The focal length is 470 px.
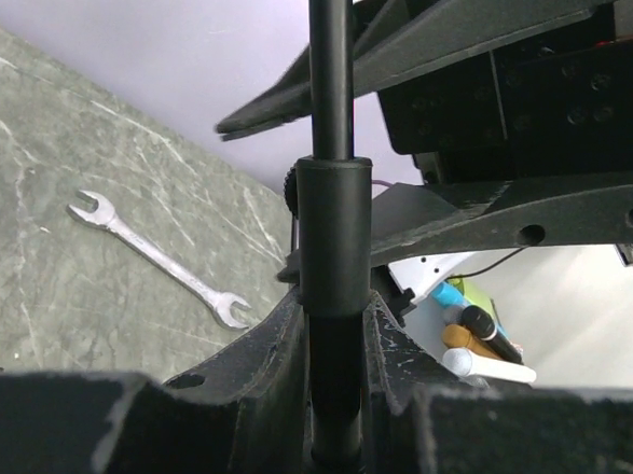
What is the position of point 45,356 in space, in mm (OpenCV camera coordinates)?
(-217, 96, 392)

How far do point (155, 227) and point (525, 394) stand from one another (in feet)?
1.815

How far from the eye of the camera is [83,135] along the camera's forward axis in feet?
1.854

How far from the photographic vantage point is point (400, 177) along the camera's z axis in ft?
2.592

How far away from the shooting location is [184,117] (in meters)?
0.710

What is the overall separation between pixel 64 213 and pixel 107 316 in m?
0.118

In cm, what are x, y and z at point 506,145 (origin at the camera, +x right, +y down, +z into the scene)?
(6.9, -3.3, 16.3)

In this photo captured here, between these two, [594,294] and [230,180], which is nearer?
[230,180]

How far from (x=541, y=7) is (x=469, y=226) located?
6.3 centimetres

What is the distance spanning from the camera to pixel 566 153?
149mm

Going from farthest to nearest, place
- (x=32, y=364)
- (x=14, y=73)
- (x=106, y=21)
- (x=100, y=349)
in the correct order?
1. (x=106, y=21)
2. (x=14, y=73)
3. (x=100, y=349)
4. (x=32, y=364)

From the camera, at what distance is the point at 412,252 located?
14.3 centimetres

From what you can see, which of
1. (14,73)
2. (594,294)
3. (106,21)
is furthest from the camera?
(594,294)

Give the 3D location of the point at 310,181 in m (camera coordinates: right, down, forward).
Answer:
(-0.001, -0.013, 0.111)

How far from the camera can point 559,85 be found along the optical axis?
141 mm

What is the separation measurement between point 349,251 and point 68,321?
0.384 m

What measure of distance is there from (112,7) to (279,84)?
576 millimetres

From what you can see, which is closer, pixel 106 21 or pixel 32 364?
pixel 32 364

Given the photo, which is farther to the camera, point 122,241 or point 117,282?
point 122,241

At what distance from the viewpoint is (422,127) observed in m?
0.179

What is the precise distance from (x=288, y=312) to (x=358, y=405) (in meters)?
0.032

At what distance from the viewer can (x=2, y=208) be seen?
44.6 cm

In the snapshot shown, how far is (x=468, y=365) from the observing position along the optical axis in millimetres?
731
